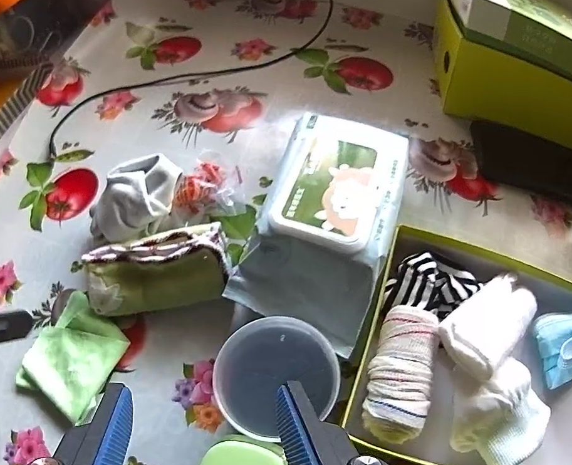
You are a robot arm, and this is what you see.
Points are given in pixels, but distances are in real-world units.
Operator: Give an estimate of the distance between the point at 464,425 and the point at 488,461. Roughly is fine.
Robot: 0.03 metres or so.
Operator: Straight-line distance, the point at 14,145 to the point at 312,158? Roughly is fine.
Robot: The distance is about 0.37 metres.
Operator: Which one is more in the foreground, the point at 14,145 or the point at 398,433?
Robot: The point at 398,433 is the nearer one.
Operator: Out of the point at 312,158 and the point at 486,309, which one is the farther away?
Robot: the point at 312,158
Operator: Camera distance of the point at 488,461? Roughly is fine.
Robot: The camera is 0.19 metres from the point at 488,461.
